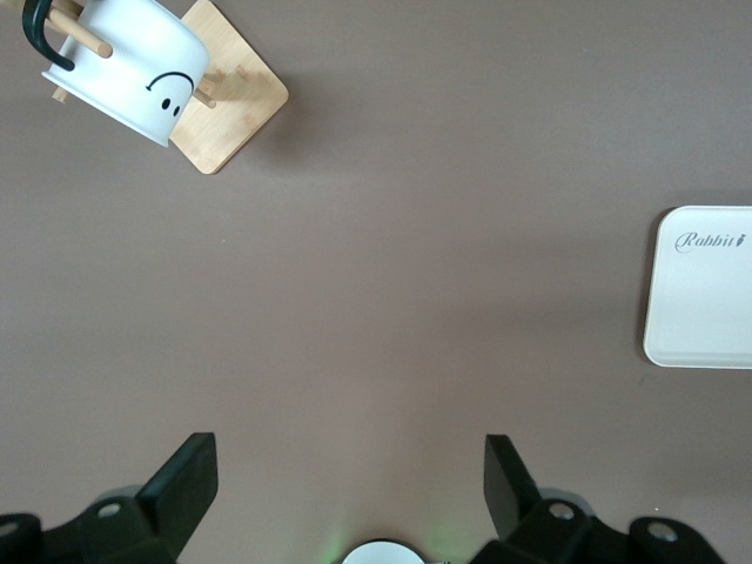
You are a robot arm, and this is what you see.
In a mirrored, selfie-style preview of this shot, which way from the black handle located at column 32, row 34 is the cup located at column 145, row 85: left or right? Left
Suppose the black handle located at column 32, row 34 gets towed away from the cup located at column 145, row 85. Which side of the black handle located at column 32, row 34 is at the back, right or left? Right
